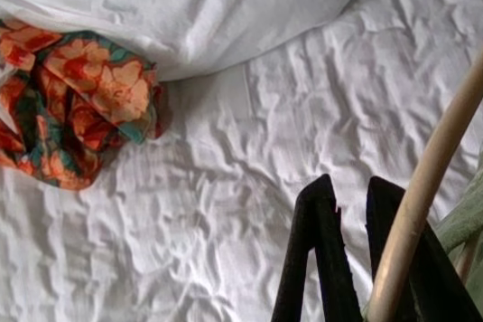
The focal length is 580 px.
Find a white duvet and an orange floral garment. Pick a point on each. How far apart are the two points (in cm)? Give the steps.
White duvet: at (73, 305), depth ≈ 83.2 cm
Orange floral garment: at (80, 92), depth ≈ 84.0 cm
Gap across the image ≈ 30.7 cm
Depth gap = 84.0 - 83.2 = 0.8 cm
Distance = √(gap across the image² + depth gap²) = √(30.7² + 0.8²) = 30.7 cm
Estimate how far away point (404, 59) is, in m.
0.844
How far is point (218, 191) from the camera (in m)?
0.843
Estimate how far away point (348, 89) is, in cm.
85.0
